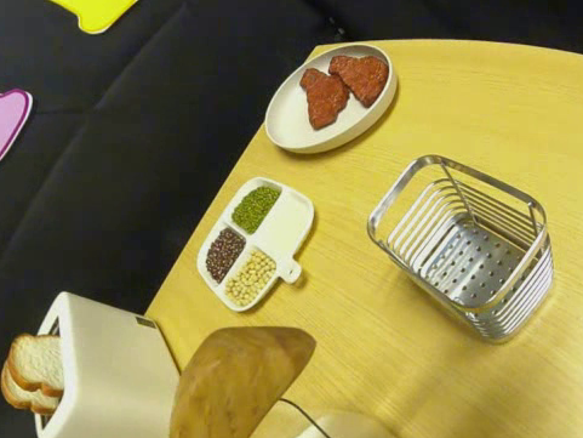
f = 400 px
- Say the depth of the surface at (406, 123). A rough figure will do. Use a full sentence.
- From the viewpoint of this photo, the surface at (406, 123) is 409 mm away.
- Of the surface at (400, 178) and the surface at (15, 50), which one is farther from the camera? Use a full sentence.
- Between the surface at (15, 50) and the surface at (400, 178), the object deeper in the scene is the surface at (15, 50).
- Quick one: the surface at (487, 272) nearer the lens than the surface at (72, 301)?
- yes
